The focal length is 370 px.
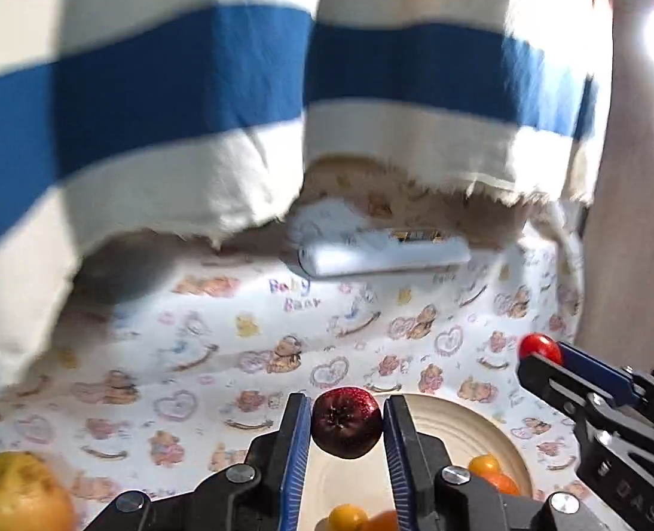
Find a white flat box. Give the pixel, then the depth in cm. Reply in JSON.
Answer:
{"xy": [384, 257], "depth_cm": 27.3}

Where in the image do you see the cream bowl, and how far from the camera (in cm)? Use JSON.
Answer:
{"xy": [463, 419], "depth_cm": 29.5}

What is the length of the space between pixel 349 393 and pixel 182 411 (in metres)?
0.199

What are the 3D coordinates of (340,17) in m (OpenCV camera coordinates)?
(0.008, -0.192, 0.235)

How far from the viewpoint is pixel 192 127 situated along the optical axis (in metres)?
0.148

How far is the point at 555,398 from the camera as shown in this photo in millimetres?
133

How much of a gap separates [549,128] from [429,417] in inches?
10.46

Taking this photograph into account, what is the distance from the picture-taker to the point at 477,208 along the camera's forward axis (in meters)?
0.359

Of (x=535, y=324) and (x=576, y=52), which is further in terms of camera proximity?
(x=535, y=324)

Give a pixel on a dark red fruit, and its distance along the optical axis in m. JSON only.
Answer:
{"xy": [347, 429], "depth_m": 0.111}

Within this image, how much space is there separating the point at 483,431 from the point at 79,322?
0.334 m

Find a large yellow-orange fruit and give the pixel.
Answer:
(20, 505)

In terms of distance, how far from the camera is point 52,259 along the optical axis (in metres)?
0.135

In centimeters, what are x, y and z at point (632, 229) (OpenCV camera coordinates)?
(33.9, -5.4, 30.5)

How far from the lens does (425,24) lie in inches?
7.79

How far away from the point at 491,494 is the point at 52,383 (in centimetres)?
27.4

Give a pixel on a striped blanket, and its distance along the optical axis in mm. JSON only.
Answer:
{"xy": [104, 89], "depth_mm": 141}

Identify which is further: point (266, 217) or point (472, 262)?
point (472, 262)

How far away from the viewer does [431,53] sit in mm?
204

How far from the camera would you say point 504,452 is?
0.254 m

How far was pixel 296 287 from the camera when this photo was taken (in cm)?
26.1

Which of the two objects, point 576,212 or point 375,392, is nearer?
point 375,392
